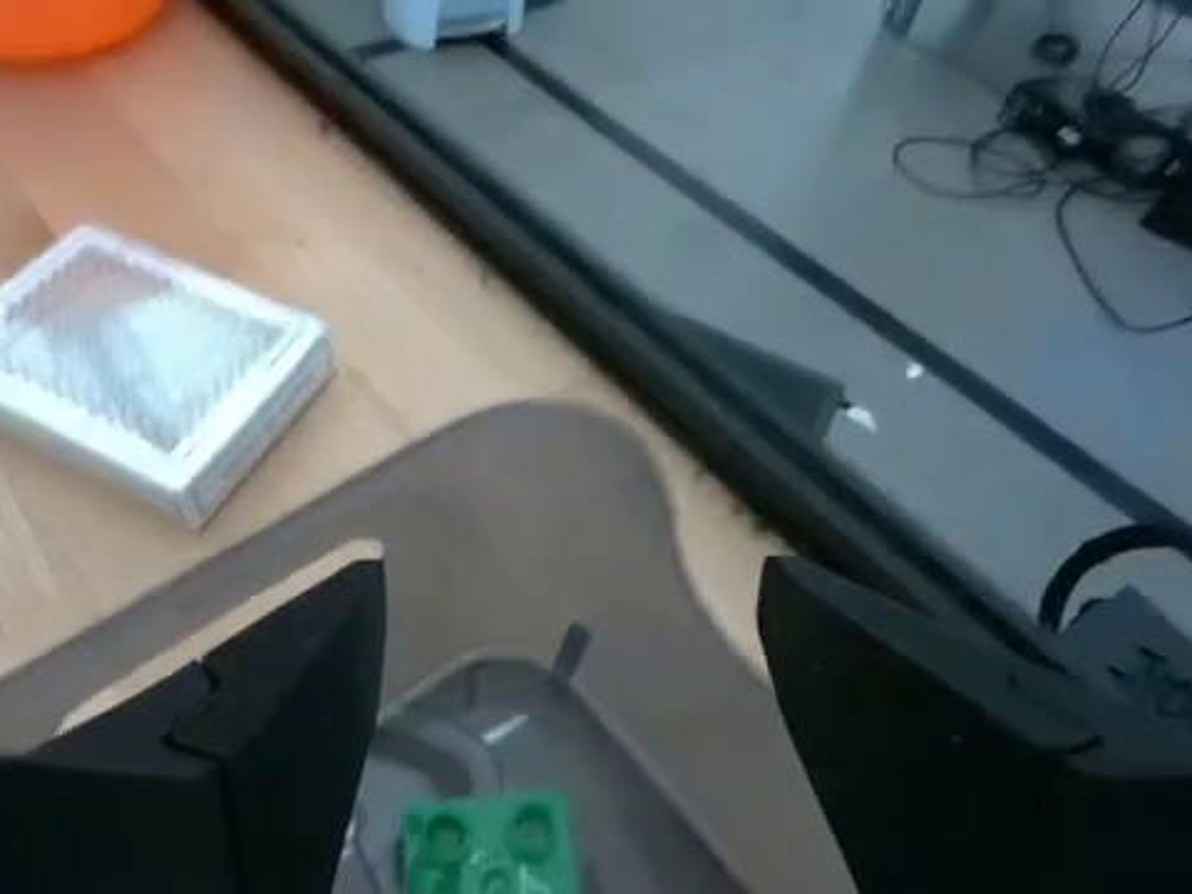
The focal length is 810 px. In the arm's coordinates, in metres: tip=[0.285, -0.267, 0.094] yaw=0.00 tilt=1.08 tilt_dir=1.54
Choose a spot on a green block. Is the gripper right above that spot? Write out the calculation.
Green block: at (487, 843)
Going straight down, the gripper lands at: (517, 796)
Gap right in the image: about -0.007 m
Gap up in the image: about -0.015 m
Image right, in the arm's axes = (cos(yaw), sin(yaw)) = (cos(0.00), sin(0.00)) = (1.000, 0.000)
Image up, in the arm's axes = (-sin(yaw), cos(yaw)) = (0.000, 1.000)
Move = gap right * image right + gap up * image up = -0.007 * (1.000, 0.000) + (-0.015) * (0.000, 1.000) = (-0.007, -0.015) m
New position = tip + move = (0.285, -0.267) + (-0.007, -0.015) = (0.278, -0.282) m
Distance to move = sqrt((-0.007)^2 + (-0.015)^2) = 0.017 m
Lined up (within 0.02 m)? 0.017 < 0.02, so yes
